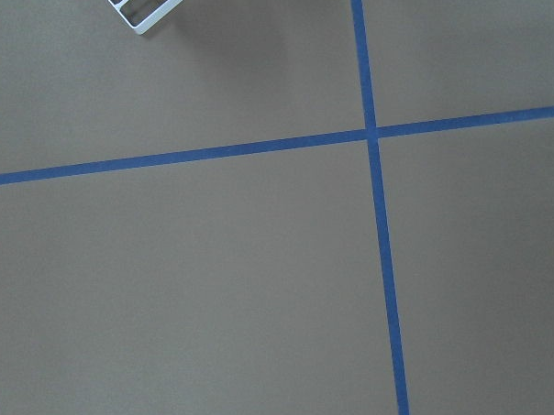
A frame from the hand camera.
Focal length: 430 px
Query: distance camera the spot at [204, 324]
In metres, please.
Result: approx. 0.393 m
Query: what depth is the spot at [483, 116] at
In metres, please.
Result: approx. 0.378 m
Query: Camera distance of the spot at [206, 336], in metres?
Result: approx. 0.393 m
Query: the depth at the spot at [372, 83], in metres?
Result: approx. 0.385 m
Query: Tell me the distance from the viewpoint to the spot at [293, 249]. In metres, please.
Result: approx. 0.389 m
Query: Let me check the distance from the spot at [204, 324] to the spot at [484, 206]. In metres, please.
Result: approx. 0.274 m
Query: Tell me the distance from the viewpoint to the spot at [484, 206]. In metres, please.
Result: approx. 0.377 m
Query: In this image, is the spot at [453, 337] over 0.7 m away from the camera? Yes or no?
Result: no
